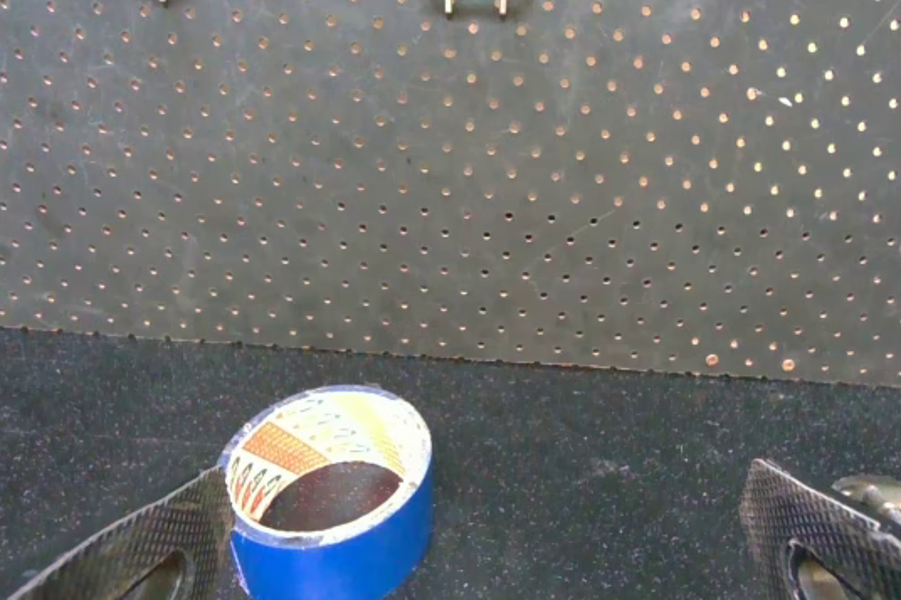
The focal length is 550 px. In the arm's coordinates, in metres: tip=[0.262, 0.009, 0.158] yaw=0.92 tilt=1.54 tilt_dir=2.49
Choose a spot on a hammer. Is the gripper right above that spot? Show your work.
Hammer: pixel (893, 496)
Spot straight below the gripper: below the image
Gap right in the image ≈ 0.210 m
Gap up in the image ≈ 0.122 m
Image right, in the arm's axes = (cos(yaw), sin(yaw)) = (cos(0.92), sin(0.92)) = (0.606, 0.796)
Image up, in the arm's axes = (-sin(yaw), cos(yaw)) = (-0.796, 0.606)
Move = gap right × image right + gap up × image up = 0.210 × (0.606, 0.796) + 0.122 × (-0.796, 0.606) = (0.030, 0.241) m
Target = tip + move = (0.262, 0.009) + (0.030, 0.241) = (0.292, 0.250) m
Distance to move = √(0.030² + 0.241²) = 0.243 m
Lined up (within 0.02 m)? 0.243 ≥ 0.02, so no
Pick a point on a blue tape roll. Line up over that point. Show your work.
Blue tape roll: pixel (331, 489)
Spot straight below the gripper: below the image
Gap right in the image ≈ -0.074 m
Gap up in the image ≈ 0.121 m
Image right, in the arm's axes = (cos(yaw), sin(yaw)) = (cos(0.92), sin(0.92)) = (0.606, 0.796)
Image up, in the arm's axes = (-sin(yaw), cos(yaw)) = (-0.796, 0.606)
Move = gap right × image right + gap up × image up = -0.074 × (0.606, 0.796) + 0.121 × (-0.796, 0.606) = (-0.141, 0.014) m
Target = tip + move = (0.262, 0.009) + (-0.141, 0.014) = (0.121, 0.023) m
Distance to move = √((-0.141)² + 0.014²) = 0.142 m
Already lined up (within 0.02 m)? 0.142 ≥ 0.02, so no
